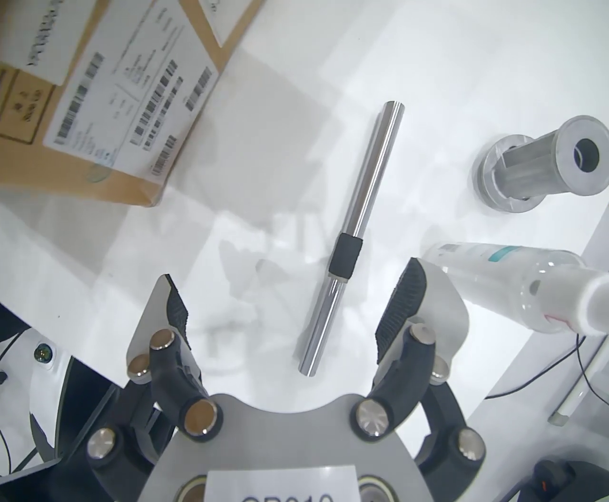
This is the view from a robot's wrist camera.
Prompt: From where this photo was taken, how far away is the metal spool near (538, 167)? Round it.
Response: Roughly 12 centimeters.

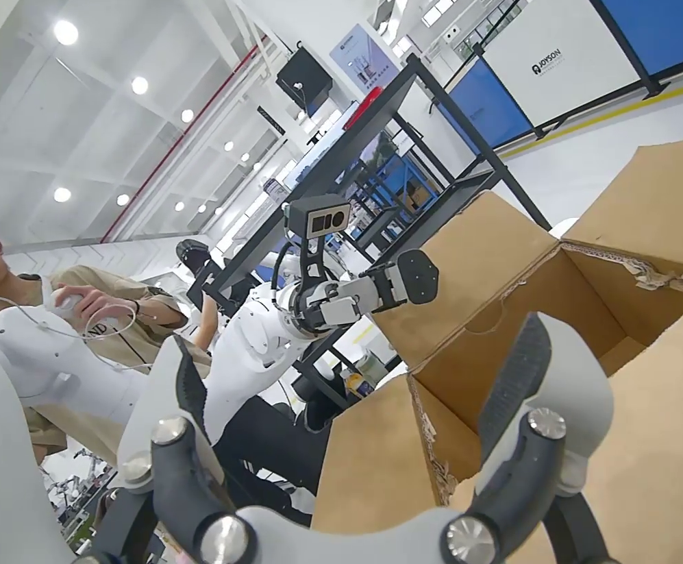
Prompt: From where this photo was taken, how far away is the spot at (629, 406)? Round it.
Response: Roughly 17 centimeters.

